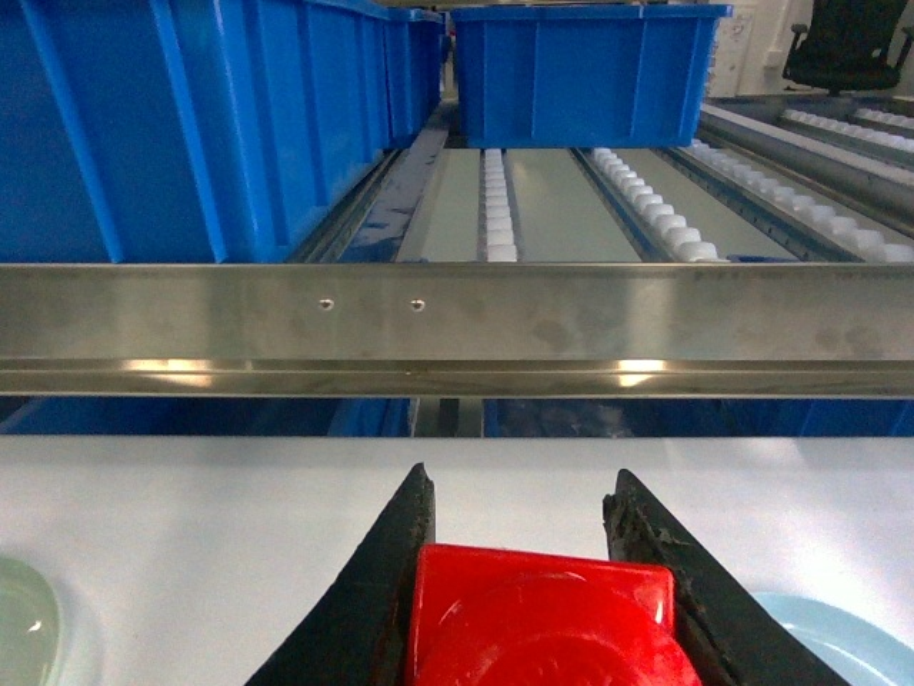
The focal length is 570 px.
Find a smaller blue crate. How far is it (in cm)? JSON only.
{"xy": [540, 79], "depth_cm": 74.8}
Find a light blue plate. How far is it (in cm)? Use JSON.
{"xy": [849, 643], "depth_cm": 33.2}
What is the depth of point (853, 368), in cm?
37.1
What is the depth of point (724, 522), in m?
0.41
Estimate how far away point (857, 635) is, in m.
0.33
